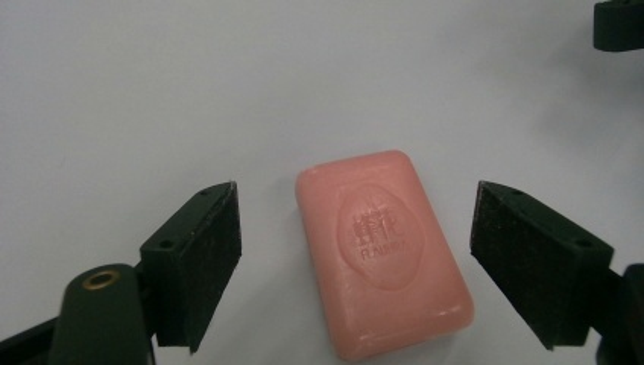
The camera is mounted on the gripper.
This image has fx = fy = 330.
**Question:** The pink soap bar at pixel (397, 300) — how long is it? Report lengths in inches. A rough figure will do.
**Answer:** 3

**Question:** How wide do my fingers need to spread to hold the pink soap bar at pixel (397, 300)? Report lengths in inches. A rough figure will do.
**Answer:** 2

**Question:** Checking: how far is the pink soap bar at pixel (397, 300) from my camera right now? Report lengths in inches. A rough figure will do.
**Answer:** 4

